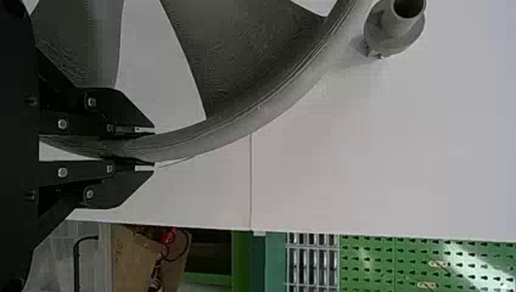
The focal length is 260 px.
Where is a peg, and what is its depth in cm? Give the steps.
Pixel: (394, 28)
Edge pixels: (364, 28), (422, 28)
Apparent size = 422 - 364 = 58 px
Actual size ≈ 6.8 cm
Distance from the camera = focal length × actual size / apparent size = 260 × 6.8 / 58 = 30.5 cm
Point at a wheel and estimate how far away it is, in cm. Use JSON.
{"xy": [244, 119], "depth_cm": 12.1}
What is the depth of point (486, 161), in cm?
37.7
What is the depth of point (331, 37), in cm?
11.4
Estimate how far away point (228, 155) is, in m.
0.436
